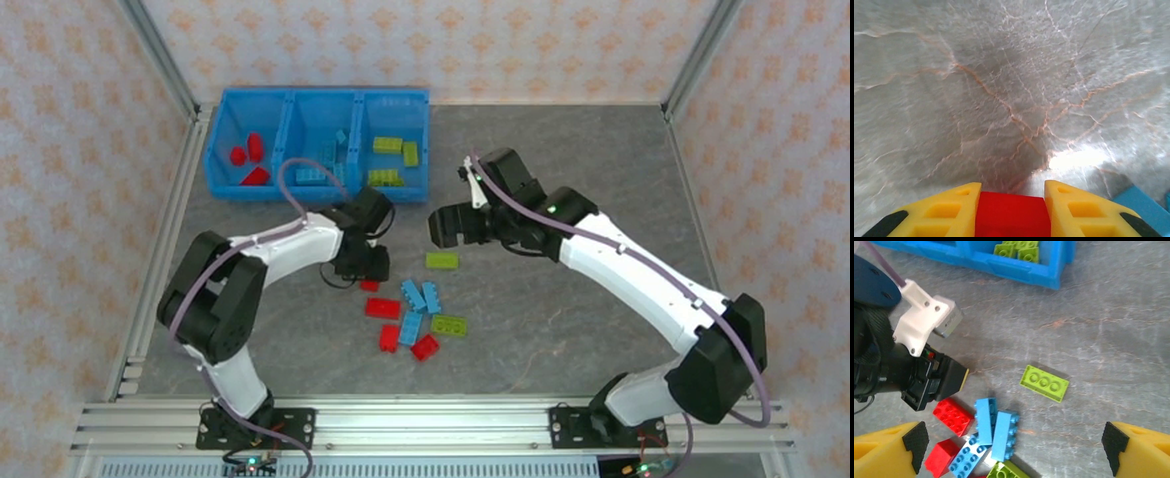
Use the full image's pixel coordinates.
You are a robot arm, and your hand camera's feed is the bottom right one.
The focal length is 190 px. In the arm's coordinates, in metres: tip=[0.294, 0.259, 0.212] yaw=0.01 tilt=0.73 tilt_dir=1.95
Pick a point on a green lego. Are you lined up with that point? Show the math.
Green lego: at (1044, 383)
Going straight down, the gripper lands at: (1057, 409)
Error right in the image ≈ -0.015 m
Error up in the image ≈ 0.038 m
Image right, in the arm's axes = (cos(yaw), sin(yaw)) = (cos(0.01), sin(0.01)) = (1.000, 0.010)
Image up, in the arm's axes = (-sin(yaw), cos(yaw)) = (-0.010, 1.000)
Move = error right × image right + error up × image up = -0.015 × (1.000, 0.010) + 0.038 × (-0.010, 1.000) = (-0.015, 0.038) m
New position = tip + move = (0.294, 0.259) + (-0.015, 0.038) = (0.279, 0.297) m
Length of the move = √((-0.015)² + 0.038²) = 0.041 m
Lined up (within 0.02 m)? 0.041 ≥ 0.02, so no
